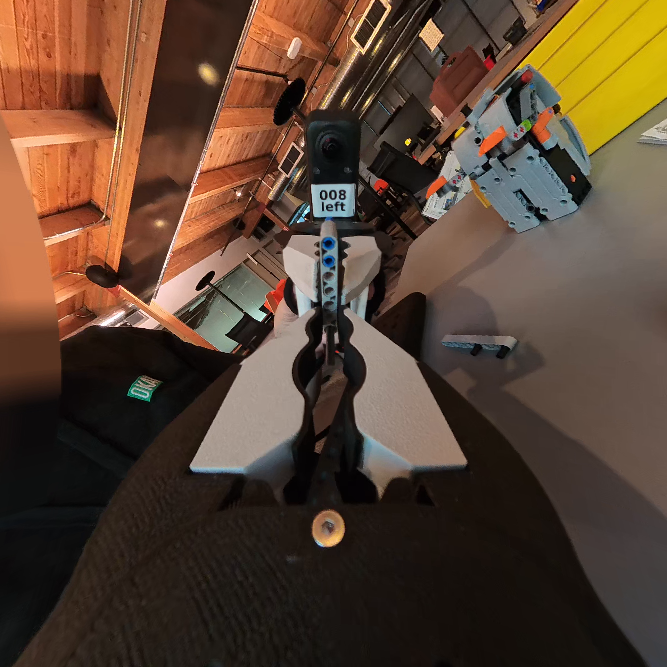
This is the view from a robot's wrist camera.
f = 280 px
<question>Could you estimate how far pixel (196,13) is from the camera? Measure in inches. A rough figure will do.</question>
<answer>The depth is 87 inches.</answer>
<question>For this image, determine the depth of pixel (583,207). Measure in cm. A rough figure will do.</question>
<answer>Pixel (583,207) sits about 24 centimetres away.</answer>
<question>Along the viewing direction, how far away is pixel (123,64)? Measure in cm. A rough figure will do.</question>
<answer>Around 253 centimetres.</answer>
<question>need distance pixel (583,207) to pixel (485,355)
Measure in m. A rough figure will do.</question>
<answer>It comes to 0.16 metres.</answer>
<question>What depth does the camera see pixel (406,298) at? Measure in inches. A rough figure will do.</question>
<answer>Around 14 inches.</answer>
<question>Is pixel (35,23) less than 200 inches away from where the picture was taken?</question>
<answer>Yes</answer>
